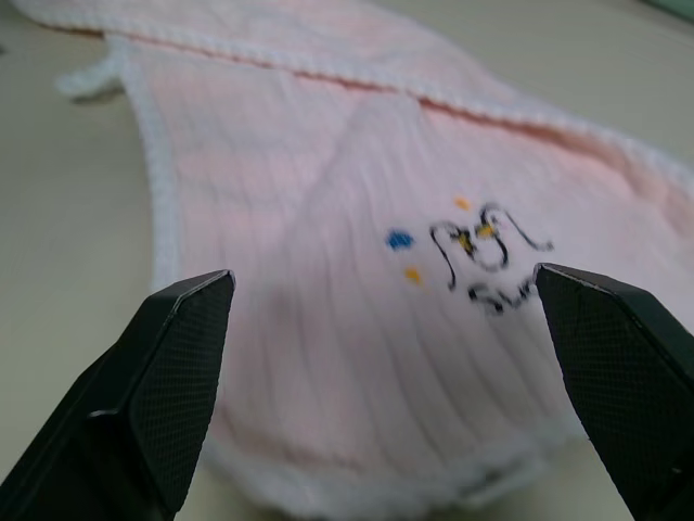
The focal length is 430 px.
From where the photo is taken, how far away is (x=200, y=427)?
0.258ft

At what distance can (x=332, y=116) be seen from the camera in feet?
0.704

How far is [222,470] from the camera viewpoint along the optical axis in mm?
109

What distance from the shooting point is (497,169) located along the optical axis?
0.201 m

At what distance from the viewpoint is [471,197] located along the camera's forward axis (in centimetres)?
18.7

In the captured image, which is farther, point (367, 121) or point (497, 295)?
point (367, 121)

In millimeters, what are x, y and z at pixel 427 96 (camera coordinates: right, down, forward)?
(47, -90, 234)

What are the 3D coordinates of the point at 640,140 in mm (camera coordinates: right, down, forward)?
(162, -65, 229)

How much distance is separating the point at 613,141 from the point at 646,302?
19.0 centimetres

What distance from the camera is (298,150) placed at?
0.195m

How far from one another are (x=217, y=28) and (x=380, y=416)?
245 mm

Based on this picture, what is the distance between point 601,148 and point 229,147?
0.187 m

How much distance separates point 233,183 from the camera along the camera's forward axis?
17.6 centimetres

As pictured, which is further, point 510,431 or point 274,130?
point 274,130

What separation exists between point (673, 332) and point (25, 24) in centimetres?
32.9

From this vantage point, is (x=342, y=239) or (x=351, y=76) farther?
(x=351, y=76)

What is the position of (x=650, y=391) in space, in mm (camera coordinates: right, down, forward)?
(47, 20, 64)

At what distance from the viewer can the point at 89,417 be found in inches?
2.13

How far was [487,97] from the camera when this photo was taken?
239 millimetres

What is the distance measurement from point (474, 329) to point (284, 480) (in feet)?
0.250

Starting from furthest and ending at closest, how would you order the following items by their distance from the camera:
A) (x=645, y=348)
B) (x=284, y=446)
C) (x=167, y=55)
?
(x=167, y=55) → (x=284, y=446) → (x=645, y=348)

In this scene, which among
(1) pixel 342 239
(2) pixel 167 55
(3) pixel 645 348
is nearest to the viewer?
(3) pixel 645 348

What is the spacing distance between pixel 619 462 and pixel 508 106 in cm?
20.5
